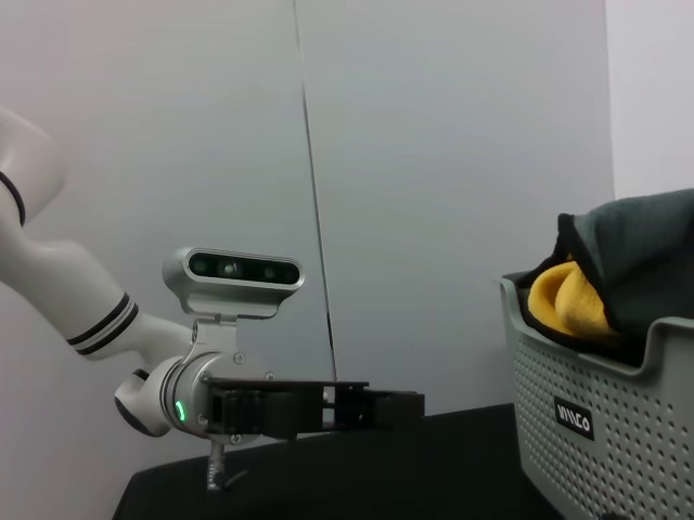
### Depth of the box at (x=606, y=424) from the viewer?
The depth is 44.5 centimetres.

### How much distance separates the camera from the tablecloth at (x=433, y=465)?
Estimated at 69.1 centimetres.

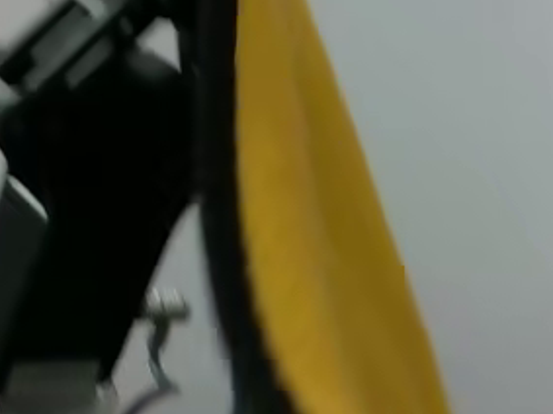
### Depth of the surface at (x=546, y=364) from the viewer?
The depth is 85.6 centimetres.

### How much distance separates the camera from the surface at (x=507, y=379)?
Estimated at 84.7 centimetres.

